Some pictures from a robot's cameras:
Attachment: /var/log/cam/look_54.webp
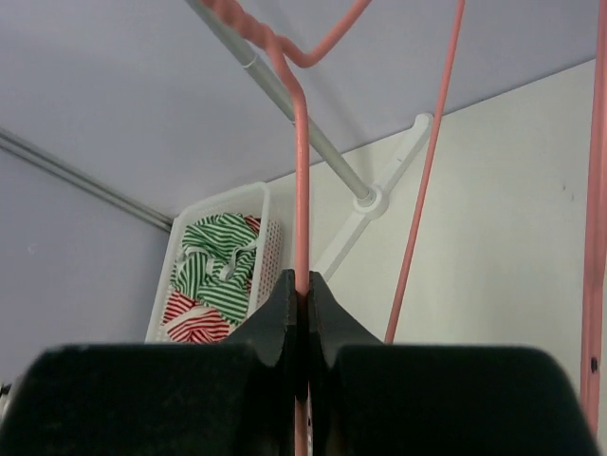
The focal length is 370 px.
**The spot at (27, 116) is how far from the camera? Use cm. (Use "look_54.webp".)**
70.1 cm

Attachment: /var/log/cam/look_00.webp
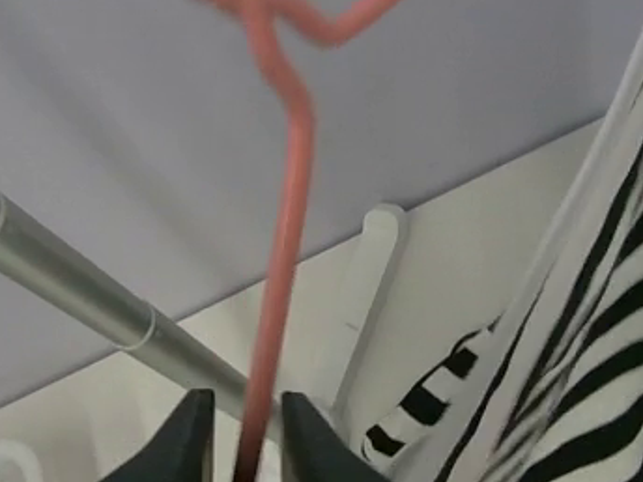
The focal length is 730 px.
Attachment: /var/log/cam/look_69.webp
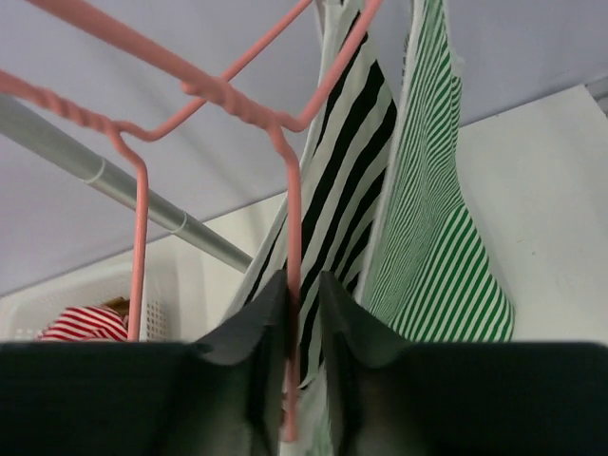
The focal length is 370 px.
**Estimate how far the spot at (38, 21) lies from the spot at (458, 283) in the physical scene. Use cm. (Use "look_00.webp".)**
33.4 cm

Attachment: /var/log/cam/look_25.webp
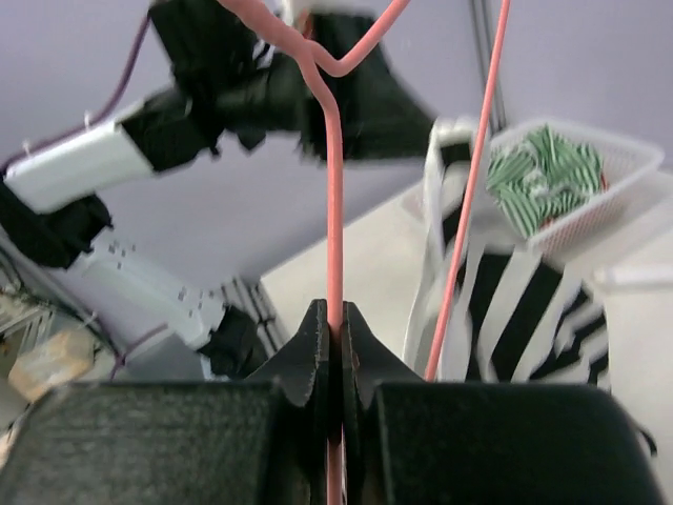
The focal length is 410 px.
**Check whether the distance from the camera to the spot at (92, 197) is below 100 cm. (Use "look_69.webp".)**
Yes

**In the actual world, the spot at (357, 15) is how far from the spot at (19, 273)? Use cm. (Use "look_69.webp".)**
74.8 cm

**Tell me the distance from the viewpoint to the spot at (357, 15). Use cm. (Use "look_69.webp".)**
20.9 cm

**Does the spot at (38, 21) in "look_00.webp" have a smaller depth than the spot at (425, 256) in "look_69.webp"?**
Yes

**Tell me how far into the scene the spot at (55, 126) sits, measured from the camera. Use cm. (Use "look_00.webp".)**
40.1 cm

